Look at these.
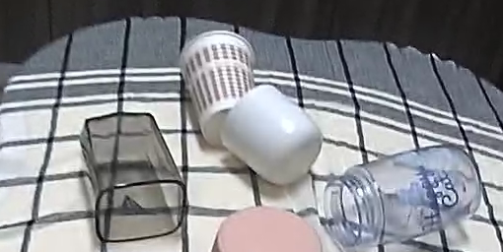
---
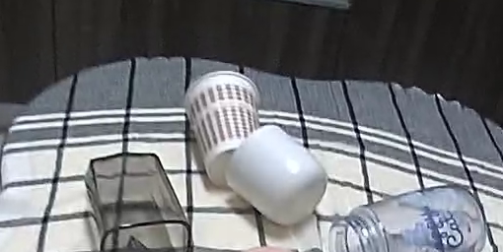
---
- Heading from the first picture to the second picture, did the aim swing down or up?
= up
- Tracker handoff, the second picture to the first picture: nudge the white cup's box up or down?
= up
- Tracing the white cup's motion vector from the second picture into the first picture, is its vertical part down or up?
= up
